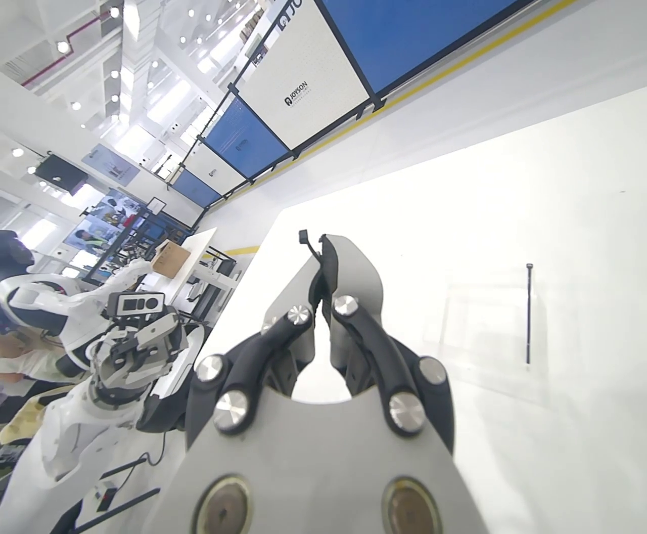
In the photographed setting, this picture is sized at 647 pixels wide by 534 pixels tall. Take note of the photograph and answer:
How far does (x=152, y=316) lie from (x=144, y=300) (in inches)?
1.48

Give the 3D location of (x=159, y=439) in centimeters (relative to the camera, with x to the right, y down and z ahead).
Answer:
(-145.1, 158.8, 191.4)

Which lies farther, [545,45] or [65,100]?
[65,100]

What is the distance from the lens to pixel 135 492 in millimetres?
1749

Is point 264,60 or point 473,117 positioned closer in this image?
point 473,117

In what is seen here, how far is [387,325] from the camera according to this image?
0.335 m

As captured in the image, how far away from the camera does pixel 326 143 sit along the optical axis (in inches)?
104.30

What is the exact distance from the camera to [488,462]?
0.660 feet

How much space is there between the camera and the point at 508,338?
239 millimetres

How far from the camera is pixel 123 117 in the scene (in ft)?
14.201

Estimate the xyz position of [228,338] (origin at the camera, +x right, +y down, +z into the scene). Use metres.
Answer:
(-0.265, 0.224, 0.604)

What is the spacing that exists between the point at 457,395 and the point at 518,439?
0.053 meters

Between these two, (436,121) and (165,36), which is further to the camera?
(165,36)

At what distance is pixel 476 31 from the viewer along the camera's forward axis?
5.473 feet

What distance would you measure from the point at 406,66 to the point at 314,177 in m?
1.231

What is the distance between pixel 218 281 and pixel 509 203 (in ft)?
5.604

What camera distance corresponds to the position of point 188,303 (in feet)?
9.331

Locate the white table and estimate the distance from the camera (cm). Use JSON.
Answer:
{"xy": [505, 176], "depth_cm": 33.3}
